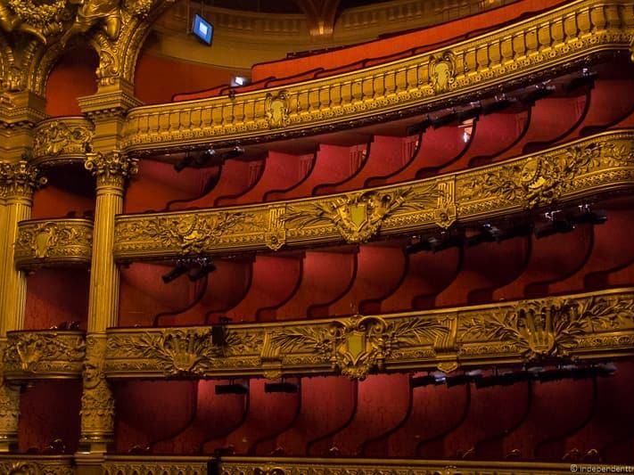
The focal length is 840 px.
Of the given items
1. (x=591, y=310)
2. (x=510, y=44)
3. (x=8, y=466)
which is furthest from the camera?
(x=8, y=466)

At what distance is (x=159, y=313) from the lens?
39.2 feet

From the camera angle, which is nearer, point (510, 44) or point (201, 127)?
point (510, 44)

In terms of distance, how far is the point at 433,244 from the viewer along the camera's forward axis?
955 cm

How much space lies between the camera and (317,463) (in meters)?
9.58

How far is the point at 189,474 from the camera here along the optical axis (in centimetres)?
1033

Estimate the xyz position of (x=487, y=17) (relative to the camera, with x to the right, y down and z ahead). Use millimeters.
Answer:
(2177, -2815, 10707)

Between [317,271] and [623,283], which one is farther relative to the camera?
[317,271]

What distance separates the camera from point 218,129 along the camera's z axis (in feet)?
37.7

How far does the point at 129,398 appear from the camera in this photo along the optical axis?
37.9ft

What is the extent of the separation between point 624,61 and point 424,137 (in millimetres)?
2860

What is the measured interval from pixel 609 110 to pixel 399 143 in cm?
301

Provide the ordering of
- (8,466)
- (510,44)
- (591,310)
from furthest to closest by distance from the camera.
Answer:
(8,466) → (510,44) → (591,310)

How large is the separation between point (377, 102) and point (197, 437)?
513cm

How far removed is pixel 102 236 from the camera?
11609mm

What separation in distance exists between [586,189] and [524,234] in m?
0.94

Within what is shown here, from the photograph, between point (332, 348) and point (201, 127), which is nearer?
point (332, 348)

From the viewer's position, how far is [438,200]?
962 cm

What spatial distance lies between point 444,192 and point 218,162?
12.1 ft

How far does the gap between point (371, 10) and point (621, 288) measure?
8211 mm

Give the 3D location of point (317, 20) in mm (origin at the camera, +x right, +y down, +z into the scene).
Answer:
(16, -3749, 14470)

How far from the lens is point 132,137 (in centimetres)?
1191

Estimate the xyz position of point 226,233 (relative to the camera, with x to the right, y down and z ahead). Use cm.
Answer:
(-118, -5, 1102)
